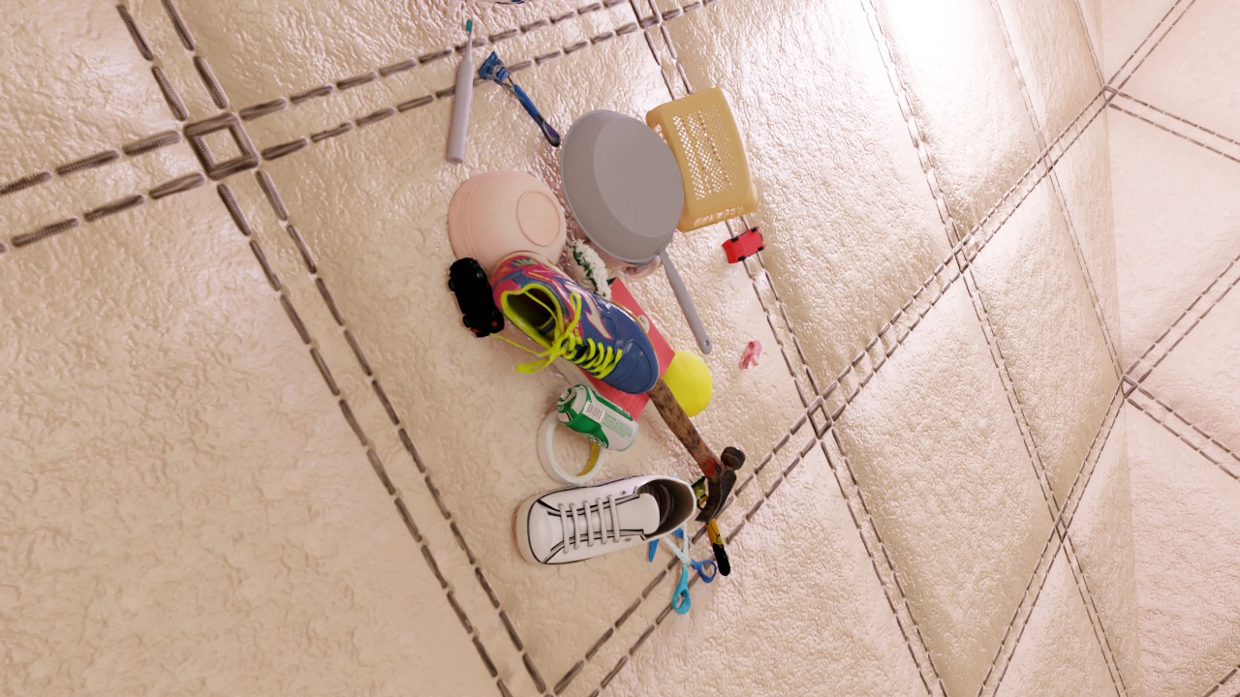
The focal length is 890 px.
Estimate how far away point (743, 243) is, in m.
1.373
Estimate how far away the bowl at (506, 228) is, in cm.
104.3
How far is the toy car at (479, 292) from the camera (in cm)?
100.8
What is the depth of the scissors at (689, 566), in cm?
119.6
